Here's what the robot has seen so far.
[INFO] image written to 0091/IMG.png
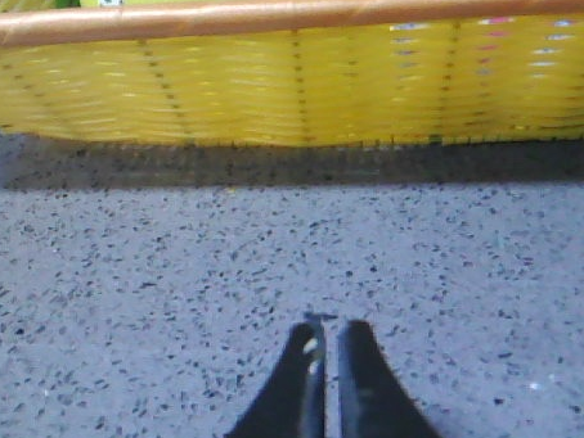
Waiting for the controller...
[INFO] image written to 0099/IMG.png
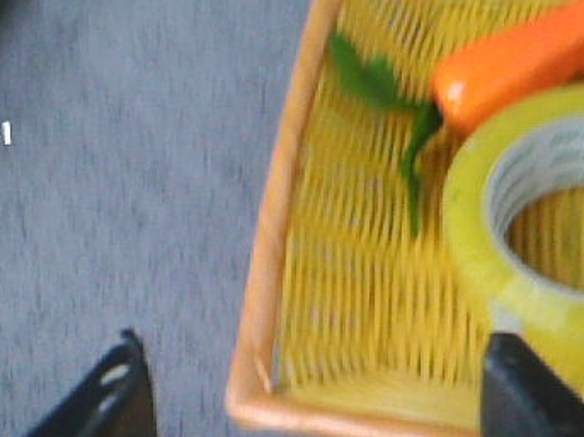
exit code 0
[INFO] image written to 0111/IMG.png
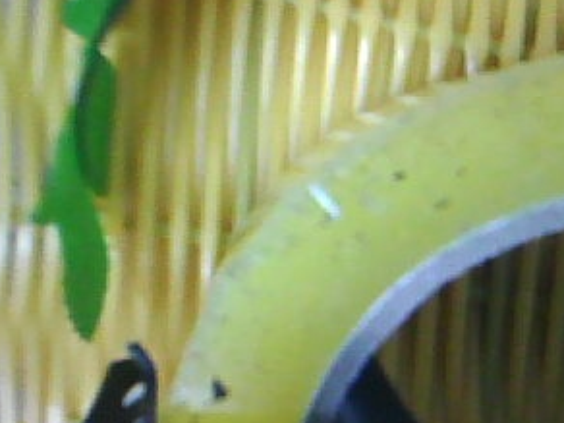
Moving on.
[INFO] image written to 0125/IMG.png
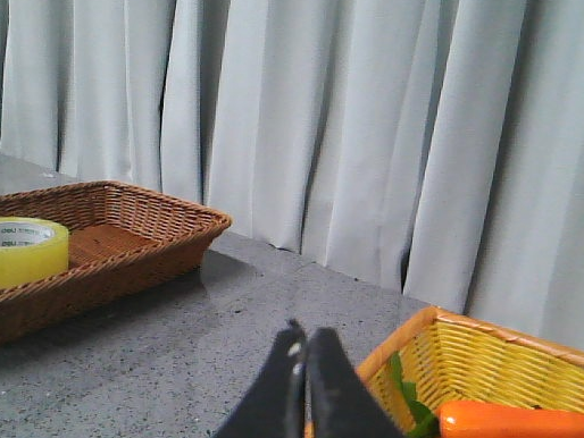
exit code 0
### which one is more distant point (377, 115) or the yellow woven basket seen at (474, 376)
point (377, 115)

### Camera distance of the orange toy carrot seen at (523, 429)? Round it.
40 cm

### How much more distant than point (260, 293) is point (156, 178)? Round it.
25 cm

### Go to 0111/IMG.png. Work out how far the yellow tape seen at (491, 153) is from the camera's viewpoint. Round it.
9 cm

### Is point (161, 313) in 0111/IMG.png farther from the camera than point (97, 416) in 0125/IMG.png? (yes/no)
no

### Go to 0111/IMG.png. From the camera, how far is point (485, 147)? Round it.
9 cm

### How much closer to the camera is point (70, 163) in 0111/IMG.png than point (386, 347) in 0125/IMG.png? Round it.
27 cm

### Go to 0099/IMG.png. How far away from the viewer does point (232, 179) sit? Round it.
43 cm

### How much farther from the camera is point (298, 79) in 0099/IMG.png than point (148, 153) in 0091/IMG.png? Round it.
11 cm

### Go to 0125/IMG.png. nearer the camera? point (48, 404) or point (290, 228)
point (48, 404)

